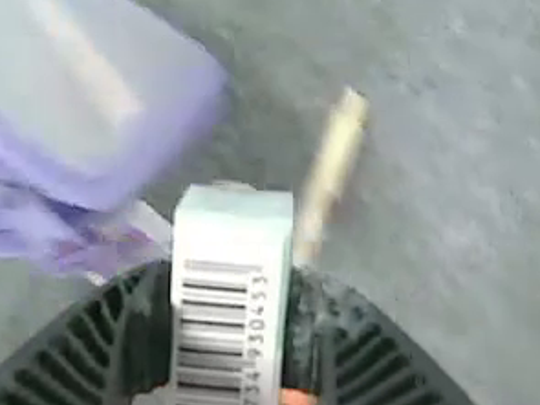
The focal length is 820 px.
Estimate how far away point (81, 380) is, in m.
0.100
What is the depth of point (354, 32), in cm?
37.6
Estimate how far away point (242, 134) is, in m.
0.359
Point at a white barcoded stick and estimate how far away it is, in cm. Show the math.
Pixel: (227, 404)
Edges: (167, 388), (276, 393)
Span in pixels = sqrt((276 - 167)^2 + (393 - 388)^2) = 109 px
True span: about 1.6 cm
Depth = focal length * true span / span in pixels = 820 * 1.6 / 109 = 12.0 cm
